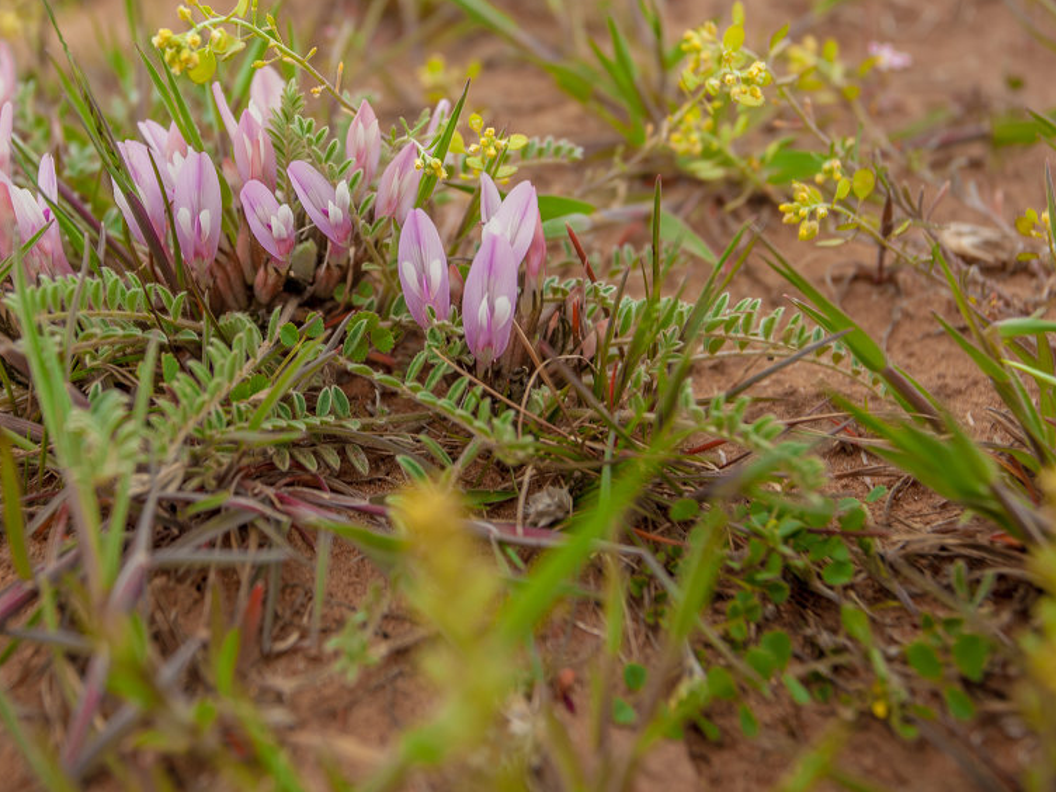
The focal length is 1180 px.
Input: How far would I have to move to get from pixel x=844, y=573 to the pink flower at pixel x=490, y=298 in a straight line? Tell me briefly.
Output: Best guess: 7.4 cm.
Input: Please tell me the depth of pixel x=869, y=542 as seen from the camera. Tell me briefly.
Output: The depth is 19.9 cm.
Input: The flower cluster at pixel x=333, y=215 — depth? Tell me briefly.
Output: It's about 21.3 cm away.
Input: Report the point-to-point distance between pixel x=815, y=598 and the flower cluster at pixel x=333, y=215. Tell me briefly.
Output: Roughly 10.6 cm.
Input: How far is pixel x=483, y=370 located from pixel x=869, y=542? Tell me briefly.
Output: approx 7.1 cm
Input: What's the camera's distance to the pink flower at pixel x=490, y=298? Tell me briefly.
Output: 20.5 cm, roughly.
